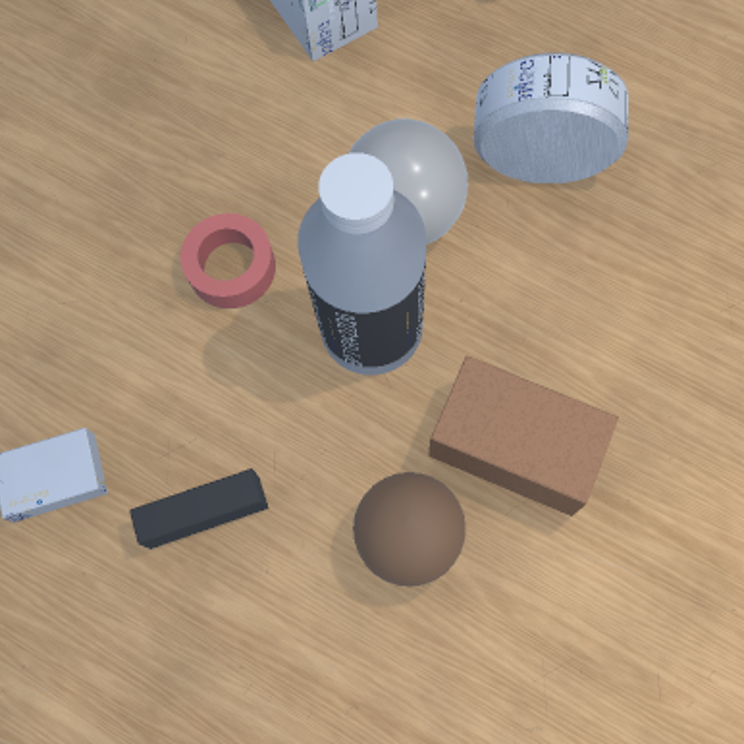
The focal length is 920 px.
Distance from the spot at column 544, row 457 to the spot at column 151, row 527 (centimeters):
20 cm
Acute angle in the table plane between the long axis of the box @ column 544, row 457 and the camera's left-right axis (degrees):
24°
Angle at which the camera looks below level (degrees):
73°
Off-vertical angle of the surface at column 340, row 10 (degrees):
0°
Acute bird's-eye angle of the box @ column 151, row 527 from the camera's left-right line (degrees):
19°
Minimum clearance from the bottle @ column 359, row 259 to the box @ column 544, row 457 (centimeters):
3 cm
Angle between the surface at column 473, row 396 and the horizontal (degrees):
0°
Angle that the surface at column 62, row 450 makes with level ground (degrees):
0°
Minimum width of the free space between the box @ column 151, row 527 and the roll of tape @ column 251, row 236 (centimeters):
10 cm
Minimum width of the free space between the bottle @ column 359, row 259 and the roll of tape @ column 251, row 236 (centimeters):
4 cm
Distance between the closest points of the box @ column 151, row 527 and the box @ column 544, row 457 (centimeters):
9 cm
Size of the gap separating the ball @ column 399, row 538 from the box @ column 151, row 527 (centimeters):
5 cm
